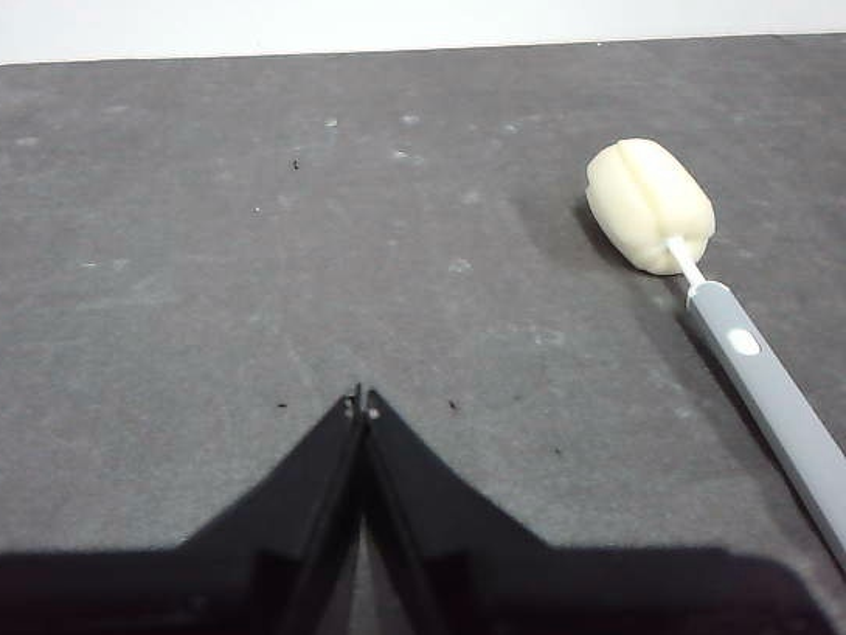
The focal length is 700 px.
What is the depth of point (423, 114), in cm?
57.7
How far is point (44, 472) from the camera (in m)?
0.27
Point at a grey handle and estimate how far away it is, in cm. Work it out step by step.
Location: (809, 455)
Edge pixels: (764, 431), (808, 405)
Size in pixels = √((808 − 764)² + (431 − 405)²) = 51 px
True size ≈ 1.9 cm
Distance from the camera = focal length × true size ÷ size in pixels = 700 × 1.9 ÷ 51 = 26.1 cm
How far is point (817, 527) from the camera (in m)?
0.24
